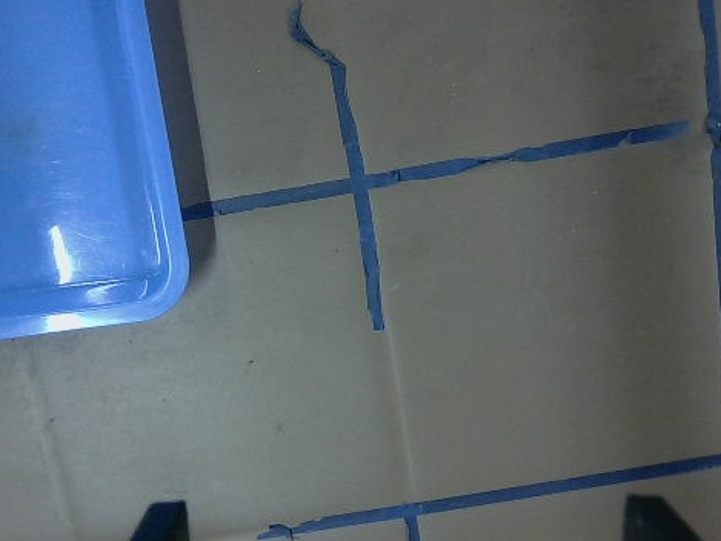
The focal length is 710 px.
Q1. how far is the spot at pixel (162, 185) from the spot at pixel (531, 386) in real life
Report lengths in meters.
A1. 0.28 meters

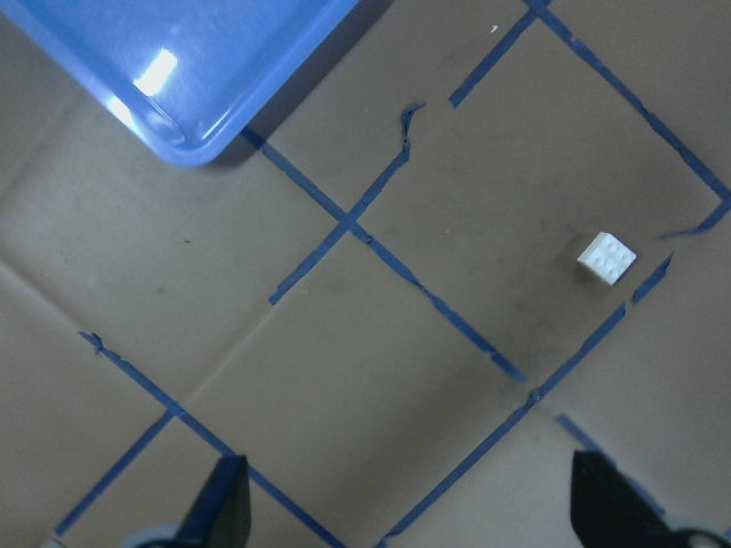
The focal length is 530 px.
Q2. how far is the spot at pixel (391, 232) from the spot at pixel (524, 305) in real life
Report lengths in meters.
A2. 0.14 meters

